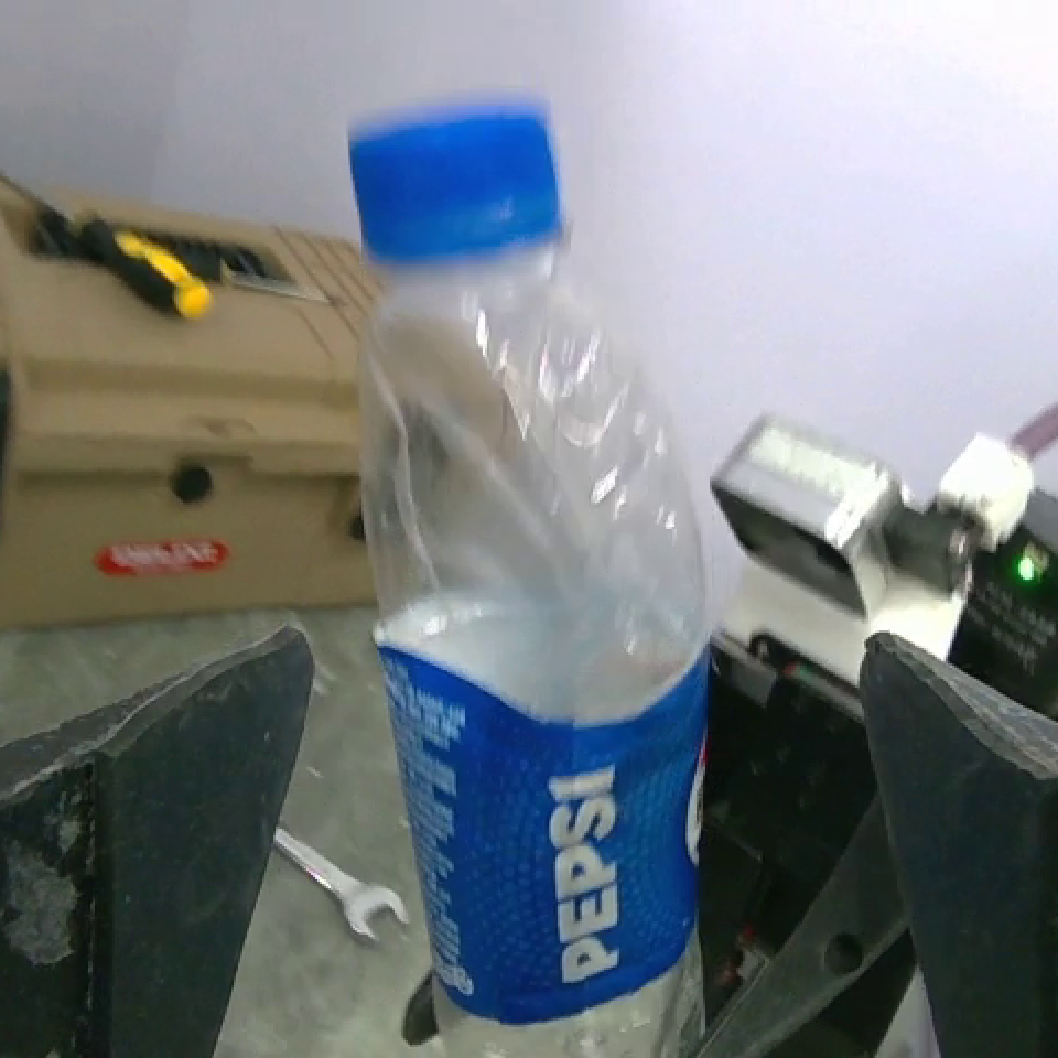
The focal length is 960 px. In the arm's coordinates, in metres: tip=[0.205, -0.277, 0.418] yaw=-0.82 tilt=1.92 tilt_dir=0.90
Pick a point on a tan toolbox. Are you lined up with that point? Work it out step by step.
Tan toolbox: at (23, 452)
Going straight down, the gripper lands: below the picture
Error right in the picture ≈ -0.234 m
Error up in the picture ≈ 0.315 m
Picture right, in the arm's axes = (cos(yaw), sin(yaw)) = (cos(-0.82), sin(-0.82)) = (0.682, -0.731)
Picture up, in the arm's axes = (-sin(yaw), cos(yaw)) = (0.731, 0.682)
Move = error right * picture right + error up * picture up = -0.234 * (0.682, -0.731) + 0.315 * (0.731, 0.682) = (0.071, 0.386) m
New position = tip + move = (0.205, -0.277) + (0.071, 0.386) = (0.276, 0.109) m
Distance to move = sqrt(0.071^2 + 0.386^2) = 0.392 m
Lined up (within 0.02 m)? 0.392 >= 0.02, so no
